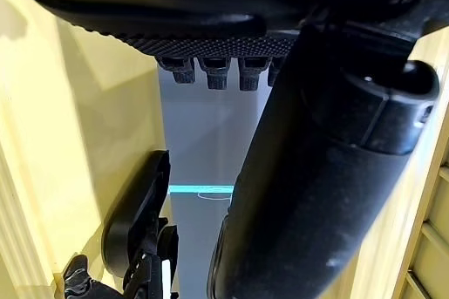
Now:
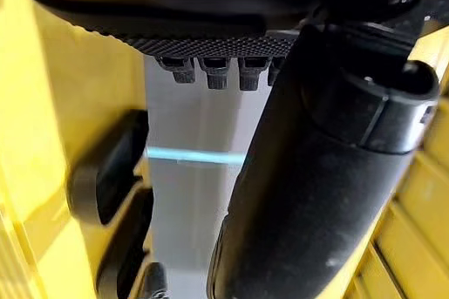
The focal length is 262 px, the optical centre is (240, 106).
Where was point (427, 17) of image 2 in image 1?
on the gripper
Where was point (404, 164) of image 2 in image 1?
on the gripper
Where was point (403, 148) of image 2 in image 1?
on the gripper
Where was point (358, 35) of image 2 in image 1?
on the gripper
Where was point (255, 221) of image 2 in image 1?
on the gripper
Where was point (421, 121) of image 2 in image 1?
on the gripper
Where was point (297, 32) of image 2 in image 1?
on the gripper
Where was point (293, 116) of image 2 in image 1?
on the gripper
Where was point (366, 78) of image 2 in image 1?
on the gripper
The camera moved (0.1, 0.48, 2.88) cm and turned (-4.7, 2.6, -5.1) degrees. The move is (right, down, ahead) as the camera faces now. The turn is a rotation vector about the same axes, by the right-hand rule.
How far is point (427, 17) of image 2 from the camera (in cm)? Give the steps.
Same point in image 1: it moves with the camera, so can't triangulate
Estimated depth ≈ 5.1 cm
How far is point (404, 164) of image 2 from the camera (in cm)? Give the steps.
Same point in image 1: it moves with the camera, so can't triangulate
Estimated depth ≈ 6.0 cm
